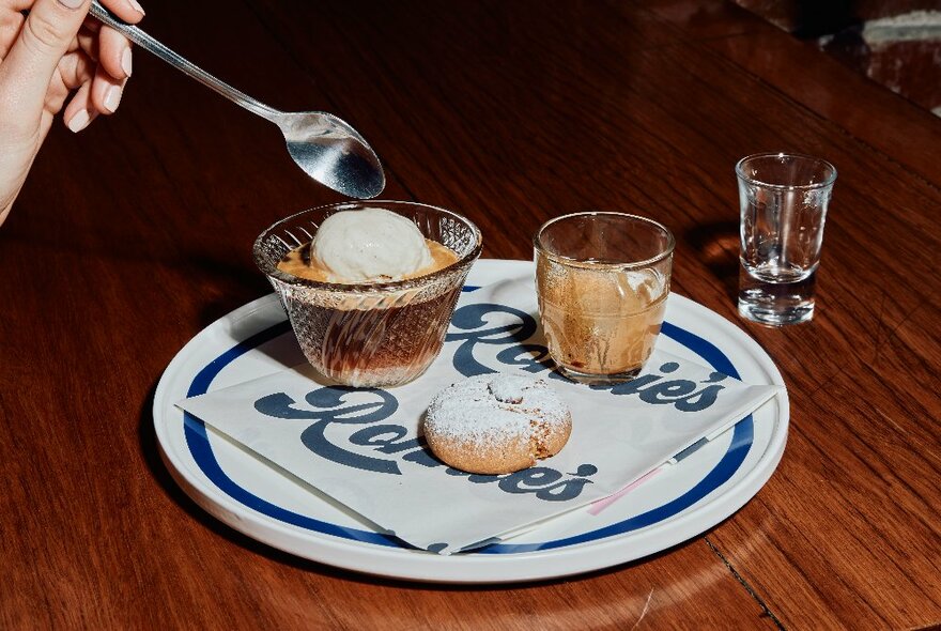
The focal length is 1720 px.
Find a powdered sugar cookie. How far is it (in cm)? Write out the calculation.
Pixel: (496, 424)
Edge pixels: (425, 429), (571, 417)
Apparent size = sqrt((571 - 425)**2 + (429 - 417)**2) = 146 px
True size ~ 6.2 cm
Distance from the camera = focal length * true size / apparent size = 1720 * 6.2 / 146 = 73.0 cm
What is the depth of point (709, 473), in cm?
72.0
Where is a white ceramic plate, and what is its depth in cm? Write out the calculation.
Pixel: (513, 559)
Edge pixels: (163, 452), (770, 470)
Apparent size = sqrt((770 - 163)**2 + (470 - 452)**2) = 607 px
True size ~ 25.2 cm
Distance from the camera = focal length * true size / apparent size = 1720 * 25.2 / 607 = 71.4 cm
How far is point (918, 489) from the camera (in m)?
0.73
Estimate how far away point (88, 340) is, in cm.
86.8
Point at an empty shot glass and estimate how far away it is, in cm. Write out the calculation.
Pixel: (781, 234)
Edge pixels: (774, 324), (787, 153)
Apparent size = sqrt((787 - 774)**2 + (324 - 153)**2) = 171 px
True size ~ 8.7 cm
Distance from the camera = focal length * true size / apparent size = 1720 * 8.7 / 171 = 87.5 cm
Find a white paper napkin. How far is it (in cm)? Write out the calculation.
Pixel: (438, 494)
Edge pixels: (178, 404), (776, 387)
Apparent size = sqrt((776 - 178)**2 + (404 - 387)**2) = 598 px
True size ~ 26.1 cm
Distance from the camera = focal length * true size / apparent size = 1720 * 26.1 / 598 = 75.1 cm
